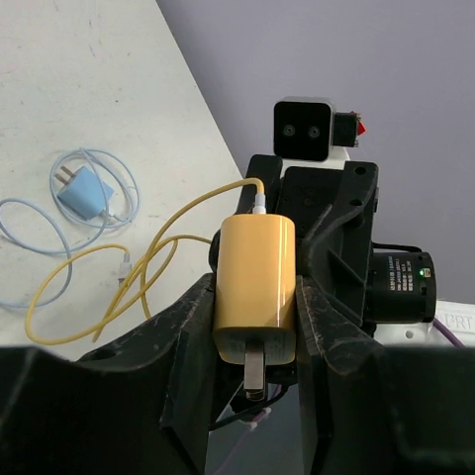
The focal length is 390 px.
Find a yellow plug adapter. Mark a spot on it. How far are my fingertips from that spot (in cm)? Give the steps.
Where the fingertips would meet: pixel (258, 285), depth ≈ 14.9 cm
Yellow plug adapter: pixel (254, 312), depth ≈ 12.2 cm
Forward = object depth − fingertip depth = 12.2 − 14.9 = -2.7 cm
Right of the fingertips ≈ 0.0 cm
Down from the fingertips ≈ 0.5 cm
Distance = √(forward² + right² + down²) = √((-2.7)² + 0.0² + 0.5²) = 2.7 cm
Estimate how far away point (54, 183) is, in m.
0.419
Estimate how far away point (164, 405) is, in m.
0.076
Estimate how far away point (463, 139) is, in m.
0.594
